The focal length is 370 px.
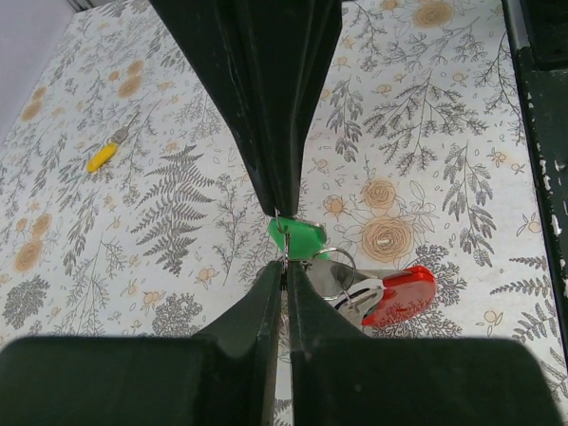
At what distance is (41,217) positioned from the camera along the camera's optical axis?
462 millimetres

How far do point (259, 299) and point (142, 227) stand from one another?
1.057 feet

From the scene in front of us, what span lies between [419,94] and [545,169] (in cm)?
12.8

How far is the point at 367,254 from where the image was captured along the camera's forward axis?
0.947ft

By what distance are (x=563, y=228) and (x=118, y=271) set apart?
384mm

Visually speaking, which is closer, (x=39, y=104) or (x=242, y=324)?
(x=242, y=324)

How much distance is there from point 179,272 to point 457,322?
23.8 centimetres

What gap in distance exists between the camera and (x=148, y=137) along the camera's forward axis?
45.8 cm

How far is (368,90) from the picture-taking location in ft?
1.205

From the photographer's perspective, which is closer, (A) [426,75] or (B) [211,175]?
(A) [426,75]

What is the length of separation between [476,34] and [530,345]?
28.8 centimetres

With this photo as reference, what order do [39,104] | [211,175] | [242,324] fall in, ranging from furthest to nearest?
1. [39,104]
2. [211,175]
3. [242,324]

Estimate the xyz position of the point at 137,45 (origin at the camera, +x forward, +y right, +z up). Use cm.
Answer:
(57.9, -22.7, 26.0)

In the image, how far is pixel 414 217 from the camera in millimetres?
288

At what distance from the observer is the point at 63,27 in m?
0.731

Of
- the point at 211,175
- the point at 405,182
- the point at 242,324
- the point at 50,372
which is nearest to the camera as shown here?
the point at 50,372

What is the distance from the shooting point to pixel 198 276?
0.336m

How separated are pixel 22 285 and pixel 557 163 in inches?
20.93

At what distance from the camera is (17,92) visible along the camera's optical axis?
641mm

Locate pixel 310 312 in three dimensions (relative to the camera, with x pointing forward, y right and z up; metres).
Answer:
(0.092, 0.007, -0.025)

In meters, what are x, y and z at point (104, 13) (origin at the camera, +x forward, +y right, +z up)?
(0.675, -0.323, 0.360)

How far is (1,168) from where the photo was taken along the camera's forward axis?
550 mm
